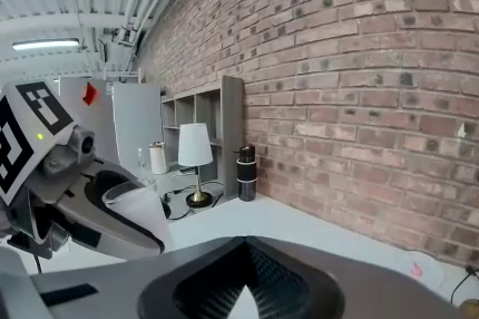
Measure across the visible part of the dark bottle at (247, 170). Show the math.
Real span ≈ 25.2 cm
Endpoints: (247, 145), (247, 200)
Span in pixels = 200 − 145 = 55 px
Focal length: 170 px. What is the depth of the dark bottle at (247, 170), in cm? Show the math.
Depth = focal length × real span / span in pixels = 170 × 25.2 / 55 = 77.9 cm
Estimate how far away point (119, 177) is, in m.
0.168
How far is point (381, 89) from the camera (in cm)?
39.7
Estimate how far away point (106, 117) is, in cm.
125.9
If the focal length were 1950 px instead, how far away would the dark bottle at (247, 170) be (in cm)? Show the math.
Depth = focal length × real span / span in pixels = 1950 × 25.2 / 55 = 893.5 cm
